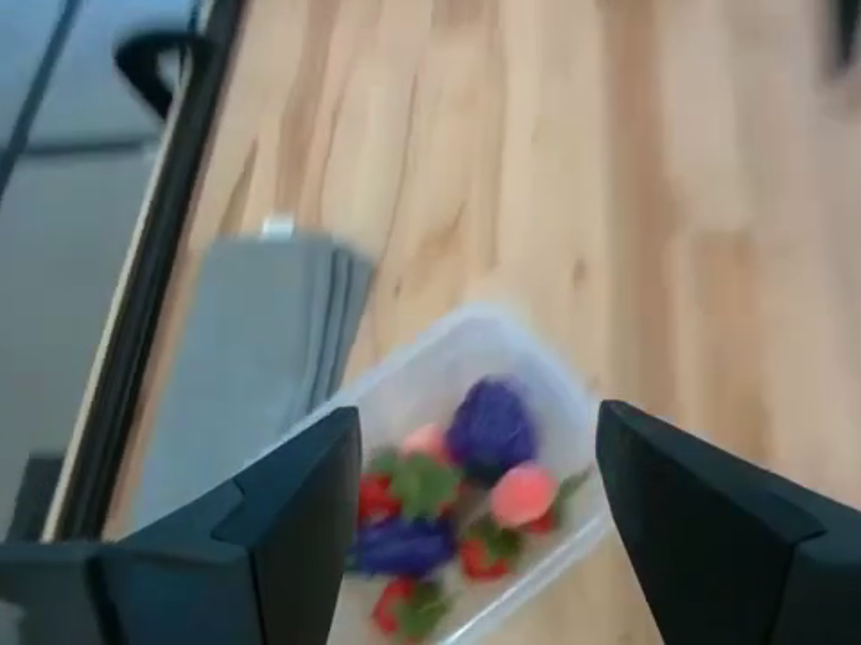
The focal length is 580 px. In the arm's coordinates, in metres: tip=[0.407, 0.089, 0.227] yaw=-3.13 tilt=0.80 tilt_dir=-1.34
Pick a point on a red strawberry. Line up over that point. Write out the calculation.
Red strawberry: at (490, 545)
Where the gripper would land: (533, 534)
Error right in the picture ≈ -0.022 m
Error up in the picture ≈ -0.006 m
Picture right, in the arm's axes = (cos(yaw), sin(yaw)) = (cos(-3.13), sin(-3.13)) = (-1.000, -0.012)
Picture up, in the arm's axes = (-sin(yaw), cos(yaw)) = (0.012, -1.000)
Move = error right · picture right + error up · picture up = -0.022 · (-1.000, -0.012) + (-0.006) · (0.012, -1.000) = (0.022, 0.006) m
Goal = tip + move = (0.407, 0.089) + (0.022, 0.006) = (0.429, 0.095) m
Distance to move = √(0.022² + 0.006²) = 0.023 m
Lined up before the move (within 0.02 m)? 0.023 ≥ 0.02, so no
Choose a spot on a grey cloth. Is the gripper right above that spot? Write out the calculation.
Grey cloth: at (282, 287)
Where the gripper would land: (533, 534)
Error right in the picture ≈ -0.156 m
Error up in the picture ≈ 0.162 m
Picture right, in the arm's axes = (cos(yaw), sin(yaw)) = (cos(-3.13), sin(-3.13)) = (-1.000, -0.012)
Picture up, in the arm's axes = (-sin(yaw), cos(yaw)) = (0.012, -1.000)
Move = error right · picture right + error up · picture up = -0.156 · (-1.000, -0.012) + 0.162 · (0.012, -1.000) = (0.158, -0.160) m
Goal = tip + move = (0.407, 0.089) + (0.158, -0.160) = (0.565, -0.071) m
Distance to move = √(0.158² + (-0.160)²) = 0.225 m
Lined up (within 0.02 m)? 0.225 ≥ 0.02, so no
